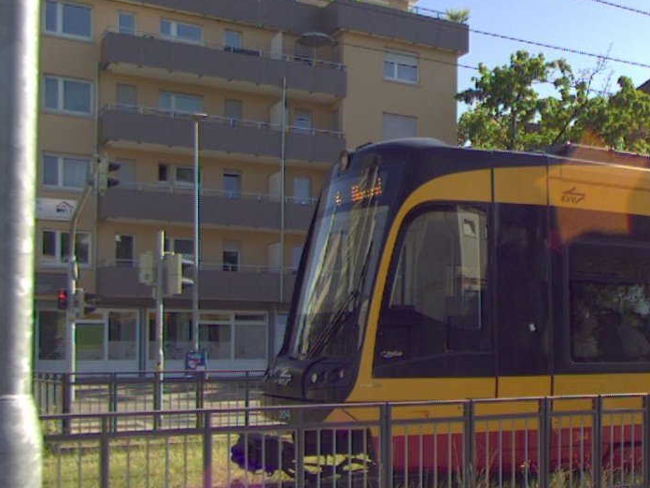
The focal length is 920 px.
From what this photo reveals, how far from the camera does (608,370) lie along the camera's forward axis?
9031mm

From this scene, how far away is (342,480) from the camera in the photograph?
29.9 ft

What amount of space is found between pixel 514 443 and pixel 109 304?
3044 cm

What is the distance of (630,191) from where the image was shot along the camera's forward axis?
9.35m

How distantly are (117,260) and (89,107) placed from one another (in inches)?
231

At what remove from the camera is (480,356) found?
27.9 feet

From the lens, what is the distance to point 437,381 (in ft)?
27.0

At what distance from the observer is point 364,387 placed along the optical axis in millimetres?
8036

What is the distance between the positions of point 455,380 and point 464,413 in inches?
32.7

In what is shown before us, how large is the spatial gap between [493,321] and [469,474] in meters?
1.53

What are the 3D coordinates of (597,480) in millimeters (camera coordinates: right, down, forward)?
(2483, 2069, 8046)

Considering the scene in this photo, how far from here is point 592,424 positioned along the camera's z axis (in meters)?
8.09

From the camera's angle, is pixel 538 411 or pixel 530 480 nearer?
pixel 538 411

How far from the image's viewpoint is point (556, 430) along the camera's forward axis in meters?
8.59

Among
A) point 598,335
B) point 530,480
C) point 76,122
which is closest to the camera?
point 530,480

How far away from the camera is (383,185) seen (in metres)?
8.29

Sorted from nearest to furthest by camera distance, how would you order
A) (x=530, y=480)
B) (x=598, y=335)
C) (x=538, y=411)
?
(x=538, y=411) < (x=530, y=480) < (x=598, y=335)

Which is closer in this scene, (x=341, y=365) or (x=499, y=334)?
(x=341, y=365)

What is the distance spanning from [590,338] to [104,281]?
28.0 m

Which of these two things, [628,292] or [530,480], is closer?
[530,480]

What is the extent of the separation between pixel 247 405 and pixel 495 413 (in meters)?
2.17

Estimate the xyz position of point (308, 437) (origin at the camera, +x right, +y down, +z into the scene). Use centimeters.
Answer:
(-13, 159, 785)

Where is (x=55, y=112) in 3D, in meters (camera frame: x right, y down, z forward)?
(-9.81, -4.57, 36.31)
